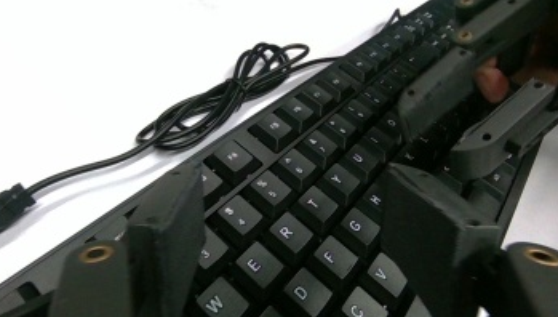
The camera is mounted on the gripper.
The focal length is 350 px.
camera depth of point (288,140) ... 7 in
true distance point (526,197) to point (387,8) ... 8 in
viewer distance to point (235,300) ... 5 in
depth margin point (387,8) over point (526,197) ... 5 in
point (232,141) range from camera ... 6 in
